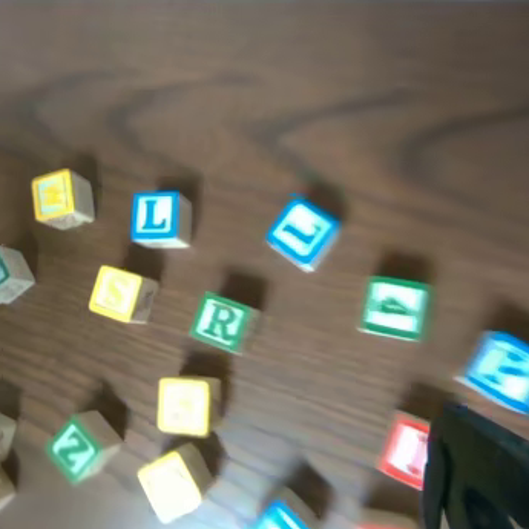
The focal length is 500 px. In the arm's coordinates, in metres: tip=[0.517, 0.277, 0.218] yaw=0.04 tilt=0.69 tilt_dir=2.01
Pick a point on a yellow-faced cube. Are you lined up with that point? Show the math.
Yellow-faced cube: at (186, 393)
Where the gripper would land, going straight down: (305, 401)
Error right in the image: about -0.066 m
Error up in the image: about 0.005 m
Image right, in the arm's axes = (cos(yaw), sin(yaw)) = (cos(0.04), sin(0.04)) = (0.999, 0.040)
Image up, in the arm's axes = (-sin(yaw), cos(yaw)) = (-0.040, 0.999)
Move = error right * image right + error up * image up = -0.066 * (0.999, 0.040) + 0.005 * (-0.040, 0.999) = (-0.066, 0.002) m
Goal = tip + move = (0.517, 0.277) + (-0.066, 0.002) = (0.451, 0.279) m
Distance to move = sqrt((-0.066)^2 + 0.002^2) = 0.066 m
Lined up (within 0.02 m)? 0.066 >= 0.02, so no
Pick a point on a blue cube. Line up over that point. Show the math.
Blue cube: at (301, 236)
Where the gripper would land, going straight down: (305, 401)
Error right in the image: about 0.004 m
Error up in the image: about 0.092 m
Image right, in the arm's axes = (cos(yaw), sin(yaw)) = (cos(0.04), sin(0.04)) = (0.999, 0.040)
Image up, in the arm's axes = (-sin(yaw), cos(yaw)) = (-0.040, 0.999)
Move = error right * image right + error up * image up = 0.004 * (0.999, 0.040) + 0.092 * (-0.040, 0.999) = (0.000, 0.092) m
Goal = tip + move = (0.517, 0.277) + (0.000, 0.092) = (0.517, 0.369) m
Distance to move = sqrt(0.000^2 + 0.092^2) = 0.092 m
Lined up before the move (within 0.02 m)? 0.092 >= 0.02, so no
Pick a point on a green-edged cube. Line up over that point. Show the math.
Green-edged cube: at (397, 301)
Where the gripper would land, going straight down: (305, 401)
Error right in the image: about 0.052 m
Error up in the image: about 0.053 m
Image right, in the arm's axes = (cos(yaw), sin(yaw)) = (cos(0.04), sin(0.04)) = (0.999, 0.040)
Image up, in the arm's axes = (-sin(yaw), cos(yaw)) = (-0.040, 0.999)
Move = error right * image right + error up * image up = 0.052 * (0.999, 0.040) + 0.053 * (-0.040, 0.999) = (0.050, 0.055) m
Goal = tip + move = (0.517, 0.277) + (0.050, 0.055) = (0.567, 0.332) m
Distance to move = sqrt(0.050^2 + 0.055^2) = 0.074 m
Lined up before the move (within 0.02 m)? 0.074 >= 0.02, so no
